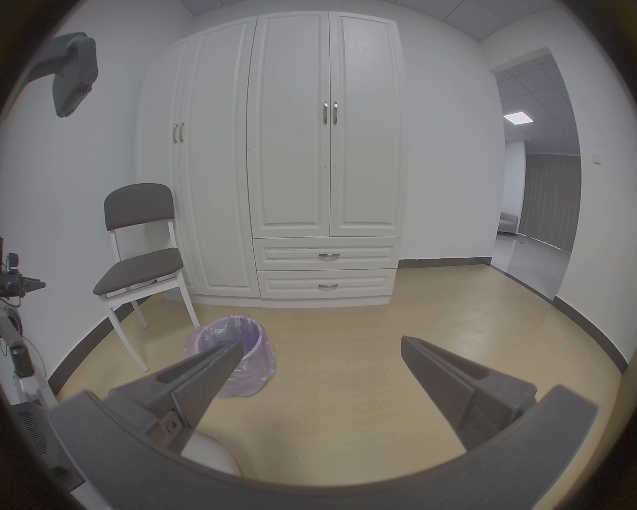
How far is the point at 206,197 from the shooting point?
767 millimetres

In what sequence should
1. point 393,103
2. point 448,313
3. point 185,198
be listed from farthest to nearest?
1. point 448,313
2. point 185,198
3. point 393,103

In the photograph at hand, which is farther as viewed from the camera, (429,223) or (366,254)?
(429,223)

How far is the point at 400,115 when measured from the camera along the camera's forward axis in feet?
2.138

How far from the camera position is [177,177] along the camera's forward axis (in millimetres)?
713

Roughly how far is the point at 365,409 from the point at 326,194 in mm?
896

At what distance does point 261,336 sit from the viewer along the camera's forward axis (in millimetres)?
505

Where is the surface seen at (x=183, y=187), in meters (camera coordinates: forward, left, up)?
(0.737, 0.725, 0.364)

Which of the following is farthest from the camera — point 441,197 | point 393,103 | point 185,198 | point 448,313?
point 441,197

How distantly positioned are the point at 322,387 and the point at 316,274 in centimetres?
55.0

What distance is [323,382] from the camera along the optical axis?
0.570 metres

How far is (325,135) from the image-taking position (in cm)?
69.3

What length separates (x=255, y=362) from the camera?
0.444m

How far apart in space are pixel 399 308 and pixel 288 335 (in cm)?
69.1

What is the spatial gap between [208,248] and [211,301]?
14.82 inches

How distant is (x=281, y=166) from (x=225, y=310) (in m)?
0.889

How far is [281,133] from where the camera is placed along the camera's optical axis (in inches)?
26.93

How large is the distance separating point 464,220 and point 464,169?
1.649ft

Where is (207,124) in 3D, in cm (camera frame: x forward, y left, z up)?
(63.5, 56.0, 65.5)

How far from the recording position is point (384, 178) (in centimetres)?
76.8

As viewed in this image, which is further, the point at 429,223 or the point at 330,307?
the point at 429,223

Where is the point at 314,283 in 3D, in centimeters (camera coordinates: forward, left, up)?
(95.4, 2.4, -15.6)

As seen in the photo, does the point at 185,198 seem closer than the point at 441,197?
Yes
